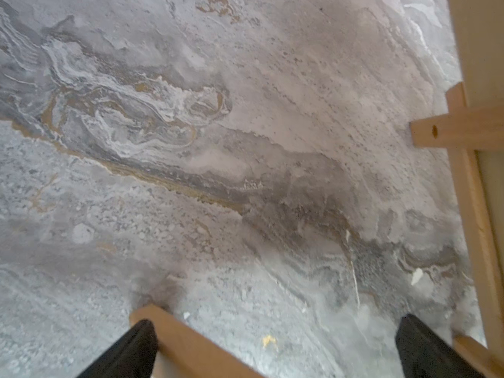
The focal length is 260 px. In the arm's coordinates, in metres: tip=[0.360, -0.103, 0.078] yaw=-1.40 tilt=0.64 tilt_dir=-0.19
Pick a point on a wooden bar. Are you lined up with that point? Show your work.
Wooden bar: pixel (463, 160)
Where the gripper would land if it went straight down: (250, 283)
Gap right in the image ≈ 0.107 m
Gap up in the image ≈ 0.066 m
Image right, in the arm's axes = (cos(yaw), sin(yaw)) = (cos(-1.40), sin(-1.40)) = (0.170, -0.985)
Image up, in the arm's axes = (-sin(yaw), cos(yaw)) = (0.985, 0.170)
Move = gap right × image right + gap up × image up = 0.107 × (0.170, -0.985) + 0.066 × (0.985, 0.170) = (0.083, -0.094) m
Target = tip + move = (0.360, -0.103) + (0.083, -0.094) = (0.443, -0.197) m
Length of the move = √(0.083² + (-0.094)²) = 0.125 m
Lined up (within 0.02 m)? 0.125 ≥ 0.02, so no
